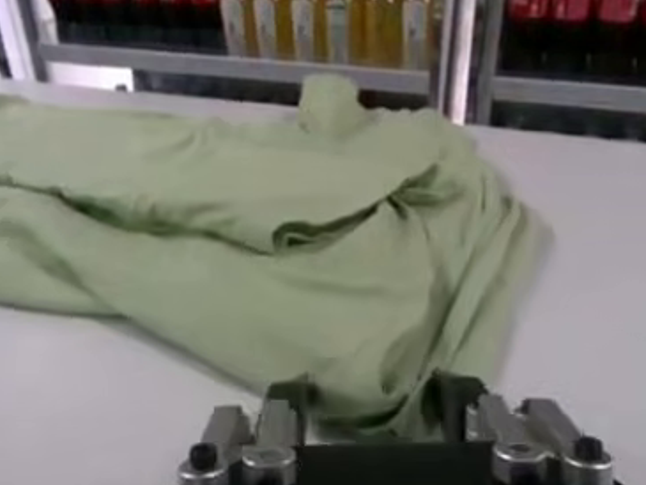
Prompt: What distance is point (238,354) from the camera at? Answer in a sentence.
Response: The distance from the camera to point (238,354) is 25.3 cm.

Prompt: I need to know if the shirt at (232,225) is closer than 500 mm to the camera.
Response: Yes

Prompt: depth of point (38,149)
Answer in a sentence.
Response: The z-distance from the camera to point (38,149) is 49.3 cm.

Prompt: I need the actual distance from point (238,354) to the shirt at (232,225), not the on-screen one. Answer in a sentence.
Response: Between point (238,354) and the shirt at (232,225), the distance is 11.2 cm.

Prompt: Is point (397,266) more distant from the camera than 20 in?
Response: No

